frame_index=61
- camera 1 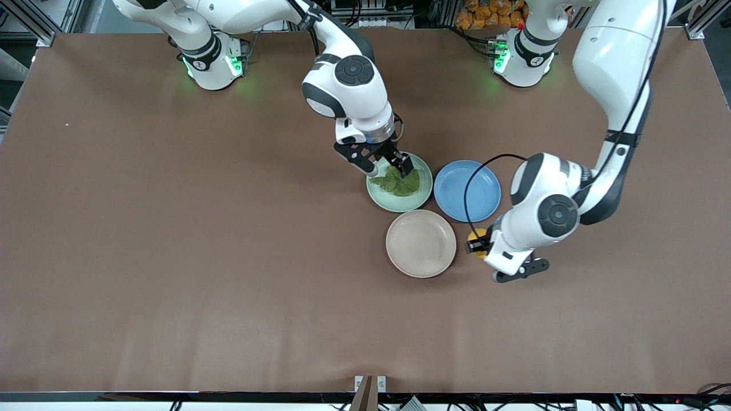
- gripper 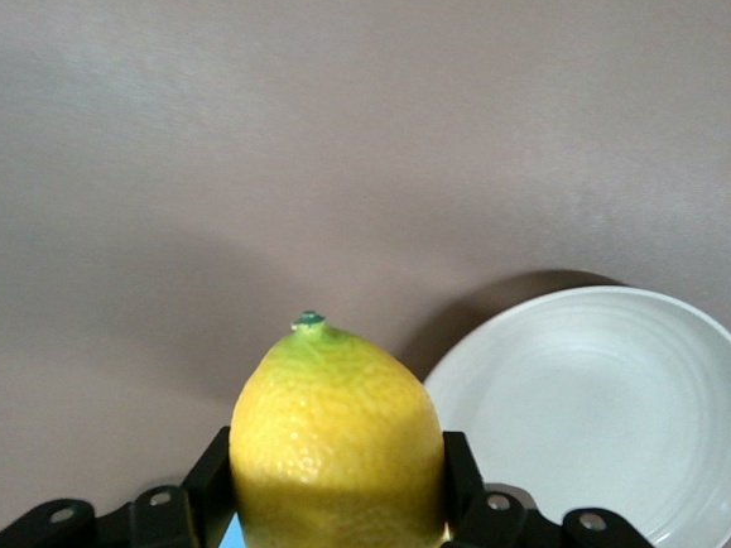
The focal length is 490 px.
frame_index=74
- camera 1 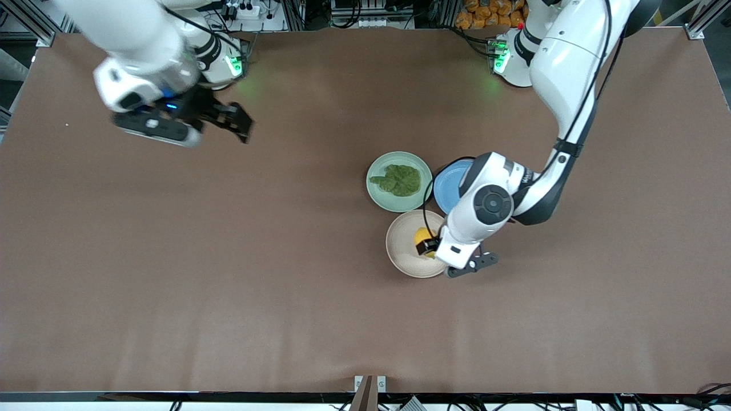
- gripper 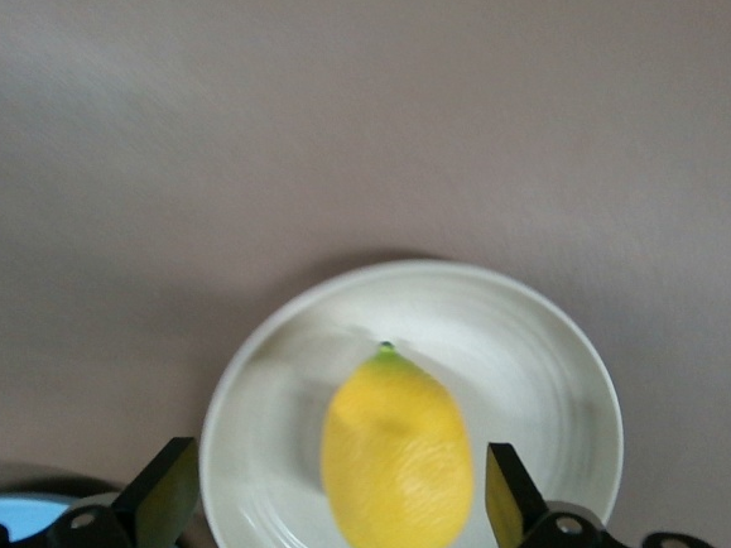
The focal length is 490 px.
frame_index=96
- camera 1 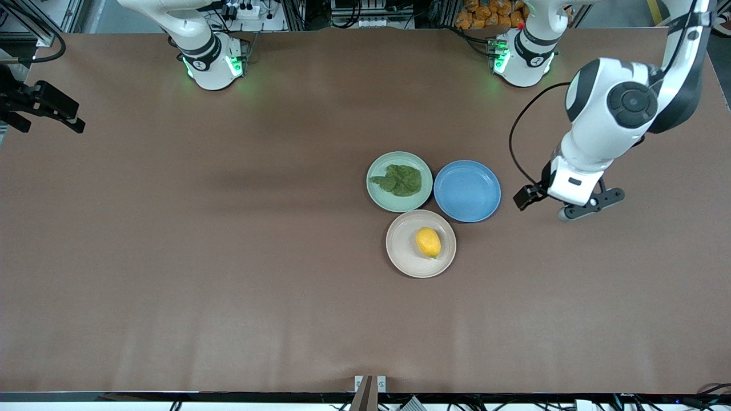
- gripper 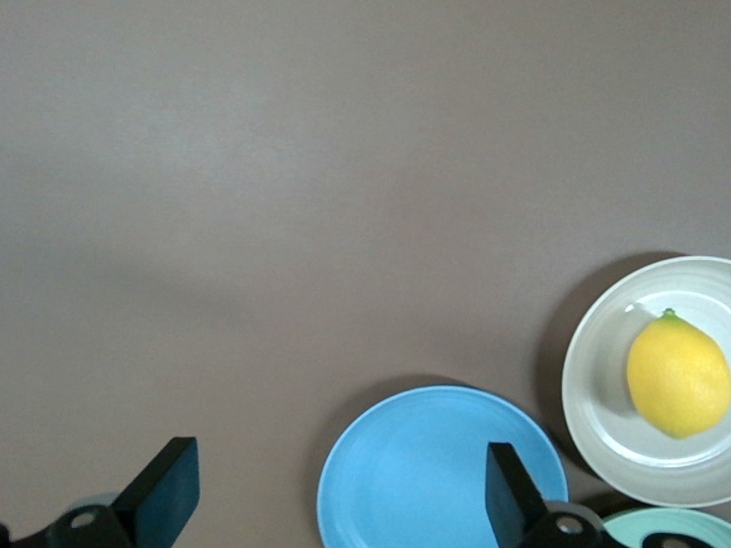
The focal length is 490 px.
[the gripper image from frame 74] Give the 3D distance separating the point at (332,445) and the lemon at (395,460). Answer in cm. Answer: 2.6
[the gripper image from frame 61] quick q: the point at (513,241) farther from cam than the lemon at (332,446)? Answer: Yep.
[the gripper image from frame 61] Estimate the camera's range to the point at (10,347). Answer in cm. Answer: 25.8
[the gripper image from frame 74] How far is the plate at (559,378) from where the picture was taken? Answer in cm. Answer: 23.0
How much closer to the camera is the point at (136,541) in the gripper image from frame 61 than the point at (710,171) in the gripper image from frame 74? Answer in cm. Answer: 13.9
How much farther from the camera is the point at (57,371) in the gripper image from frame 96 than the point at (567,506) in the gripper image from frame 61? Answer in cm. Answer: 13.1
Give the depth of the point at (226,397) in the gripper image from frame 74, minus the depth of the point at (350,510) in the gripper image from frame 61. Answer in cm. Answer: 8.7
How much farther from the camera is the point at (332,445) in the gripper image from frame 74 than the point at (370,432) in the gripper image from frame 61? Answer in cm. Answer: 6.0
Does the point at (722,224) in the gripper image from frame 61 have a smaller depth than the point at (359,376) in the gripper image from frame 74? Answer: Nope.
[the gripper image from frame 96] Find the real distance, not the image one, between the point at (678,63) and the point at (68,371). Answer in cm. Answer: 55.0
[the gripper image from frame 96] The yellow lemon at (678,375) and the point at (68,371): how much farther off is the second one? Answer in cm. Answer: 8.2
